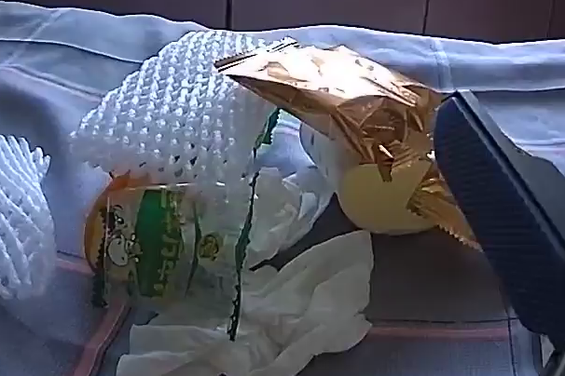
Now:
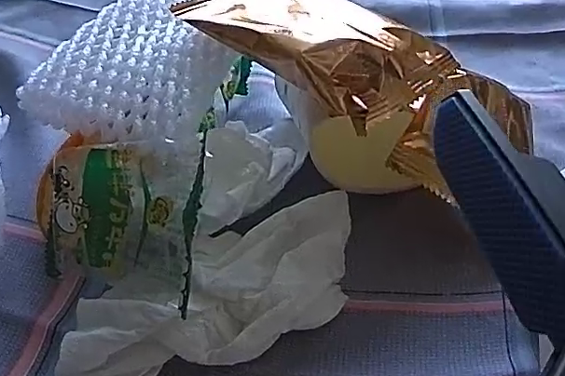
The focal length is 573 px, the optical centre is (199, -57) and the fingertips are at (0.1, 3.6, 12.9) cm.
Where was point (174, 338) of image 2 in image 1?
[222, 359]
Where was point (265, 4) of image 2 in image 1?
[297, 62]
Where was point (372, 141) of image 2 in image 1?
[395, 186]
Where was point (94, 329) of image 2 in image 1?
[147, 353]
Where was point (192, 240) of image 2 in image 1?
[241, 272]
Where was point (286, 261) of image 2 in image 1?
[320, 290]
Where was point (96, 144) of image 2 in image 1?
[148, 186]
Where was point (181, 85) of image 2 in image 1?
[226, 134]
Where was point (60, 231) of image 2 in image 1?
[111, 264]
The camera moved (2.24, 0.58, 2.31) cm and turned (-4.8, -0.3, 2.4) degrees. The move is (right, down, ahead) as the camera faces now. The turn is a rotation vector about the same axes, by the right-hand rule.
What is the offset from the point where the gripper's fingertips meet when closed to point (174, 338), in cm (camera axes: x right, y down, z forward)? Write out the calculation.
Match in image 1: (222, 359)
Lens distortion: too large to triangulate
Depth by eye ≈ 14.9 cm
Right of the camera ≈ -0.8 cm
Down from the camera ≈ 12.5 cm
Offset = (right, down, depth) - fingertips = (-0.8, 12.5, 14.9) - (0.1, 3.6, 12.9) = (-0.9, 8.9, 2.0) cm
Would closing now pinch that exact spot? no
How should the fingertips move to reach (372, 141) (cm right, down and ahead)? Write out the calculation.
Match in image 1: (395, 186)
Lens distortion: too large to triangulate
Depth by eye ≈ 20.2 cm
Right of the camera ≈ 6.6 cm
Down from the camera ≈ 7.5 cm
Offset = (right, down, depth) - fingertips = (6.6, 7.5, 20.2) - (0.1, 3.6, 12.9) = (6.5, 3.9, 7.3) cm
Would closing now pinch that exact spot? no
